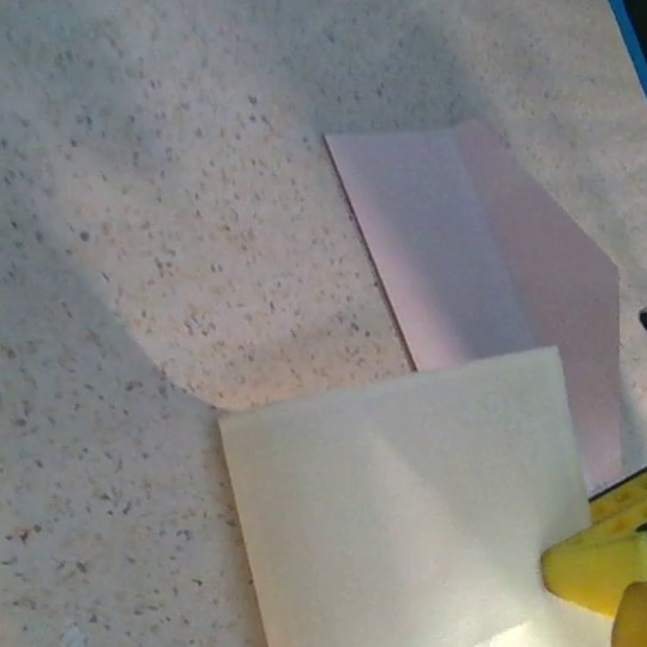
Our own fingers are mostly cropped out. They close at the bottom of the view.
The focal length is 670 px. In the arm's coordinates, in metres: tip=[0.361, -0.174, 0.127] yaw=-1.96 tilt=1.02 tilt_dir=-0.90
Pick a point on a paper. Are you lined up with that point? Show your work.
Paper: at (403, 502)
Going straight down, the gripper lands at: (18, 618)
Gap right in the image: about 0.107 m
Gap up in the image: about 0.037 m
Image right, in the arm's axes = (cos(yaw), sin(yaw)) = (cos(-1.96), sin(-1.96)) = (-0.379, -0.925)
Image up, in the arm's axes = (-sin(yaw), cos(yaw)) = (0.925, -0.379)
Move = gap right * image right + gap up * image up = 0.107 * (-0.379, -0.925) + 0.037 * (0.925, -0.379) = (-0.006, -0.113) m
Goal = tip + move = (0.361, -0.174) + (-0.006, -0.113) = (0.355, -0.287) m
Distance to move = sqrt((-0.006)^2 + (-0.113)^2) = 0.113 m
Lined up (within 0.02 m)? 0.113 >= 0.02, so no
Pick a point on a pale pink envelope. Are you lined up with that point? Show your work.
Pale pink envelope: at (486, 269)
Going straight down, the gripper lands at: (18, 618)
Gap right in the image: about 0.226 m
Gap up in the image: about 0.181 m
Image right, in the arm's axes = (cos(yaw), sin(yaw)) = (cos(-1.96), sin(-1.96)) = (-0.379, -0.925)
Image up, in the arm's axes = (-sin(yaw), cos(yaw)) = (0.925, -0.379)
Move = gap right * image right + gap up * image up = 0.226 * (-0.379, -0.925) + 0.181 * (0.925, -0.379) = (0.082, -0.278) m
Goal = tip + move = (0.361, -0.174) + (0.082, -0.278) = (0.443, -0.452) m
Distance to move = sqrt(0.082^2 + (-0.278)^2) = 0.290 m
Lined up (within 0.02 m)? 0.290 >= 0.02, so no
